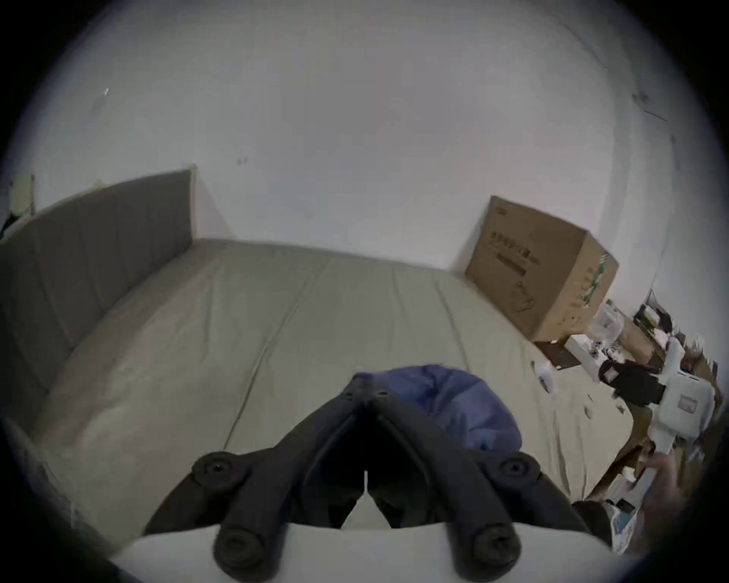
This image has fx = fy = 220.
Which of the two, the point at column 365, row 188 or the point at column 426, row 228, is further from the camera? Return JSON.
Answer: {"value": "point at column 426, row 228"}
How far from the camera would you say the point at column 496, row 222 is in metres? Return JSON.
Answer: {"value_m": 0.963}
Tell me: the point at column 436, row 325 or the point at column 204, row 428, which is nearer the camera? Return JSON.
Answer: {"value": "point at column 204, row 428"}
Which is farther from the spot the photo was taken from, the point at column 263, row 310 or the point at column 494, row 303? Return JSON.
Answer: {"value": "point at column 494, row 303"}
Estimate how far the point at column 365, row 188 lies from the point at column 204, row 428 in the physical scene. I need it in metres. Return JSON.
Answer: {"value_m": 0.993}
